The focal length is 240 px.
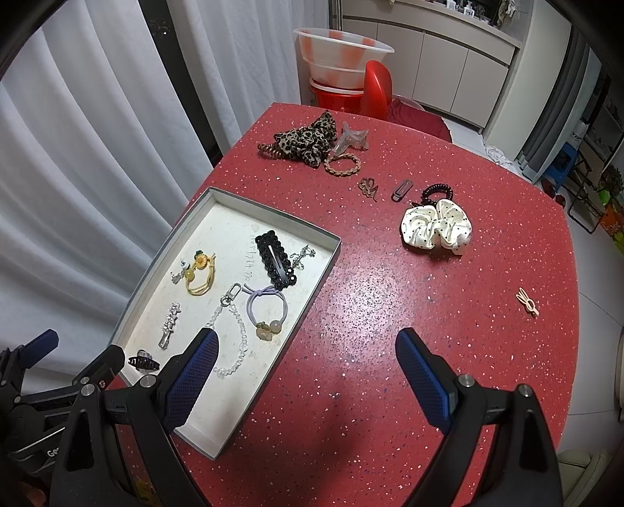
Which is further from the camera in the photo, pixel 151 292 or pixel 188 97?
pixel 188 97

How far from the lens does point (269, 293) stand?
10.90 inches

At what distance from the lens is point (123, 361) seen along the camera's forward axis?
127mm

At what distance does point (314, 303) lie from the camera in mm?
275

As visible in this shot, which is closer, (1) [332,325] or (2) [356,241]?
(1) [332,325]

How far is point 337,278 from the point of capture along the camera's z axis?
285 mm

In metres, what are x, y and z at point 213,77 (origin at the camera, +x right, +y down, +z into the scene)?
(-0.228, -0.469, 0.423)

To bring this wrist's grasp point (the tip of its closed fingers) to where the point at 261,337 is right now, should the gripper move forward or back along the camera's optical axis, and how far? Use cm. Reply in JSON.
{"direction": "forward", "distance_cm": 12.8}

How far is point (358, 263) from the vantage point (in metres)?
0.29

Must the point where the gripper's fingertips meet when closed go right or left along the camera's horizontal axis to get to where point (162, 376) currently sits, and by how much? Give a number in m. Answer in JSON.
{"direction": "left", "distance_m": 0.052}

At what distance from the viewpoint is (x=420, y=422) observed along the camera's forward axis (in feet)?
0.68

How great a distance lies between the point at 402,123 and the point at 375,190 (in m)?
0.70

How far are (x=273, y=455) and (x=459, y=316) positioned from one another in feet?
0.91

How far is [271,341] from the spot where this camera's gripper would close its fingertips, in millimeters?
142

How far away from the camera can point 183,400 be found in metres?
0.07

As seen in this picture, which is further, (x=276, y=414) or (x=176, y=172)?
(x=176, y=172)

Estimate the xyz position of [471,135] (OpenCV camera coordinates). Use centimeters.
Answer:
(117.4, -92.8, 121.0)

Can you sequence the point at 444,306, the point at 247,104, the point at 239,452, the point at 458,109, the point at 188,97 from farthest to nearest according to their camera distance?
the point at 458,109, the point at 247,104, the point at 188,97, the point at 444,306, the point at 239,452

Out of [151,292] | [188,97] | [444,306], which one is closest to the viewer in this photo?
[444,306]

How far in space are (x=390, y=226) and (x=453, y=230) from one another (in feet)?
0.29

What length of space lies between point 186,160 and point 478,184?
63.3 centimetres

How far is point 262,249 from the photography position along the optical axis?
29.5 centimetres

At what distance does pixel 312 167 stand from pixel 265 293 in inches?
8.48

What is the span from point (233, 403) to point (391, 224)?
30.1 centimetres

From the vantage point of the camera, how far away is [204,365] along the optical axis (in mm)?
91

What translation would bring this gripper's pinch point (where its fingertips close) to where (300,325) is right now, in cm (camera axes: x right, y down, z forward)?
(-0.7, 2.8, 12.9)

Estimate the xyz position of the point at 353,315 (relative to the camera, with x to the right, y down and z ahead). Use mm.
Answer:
(54, 55, 266)
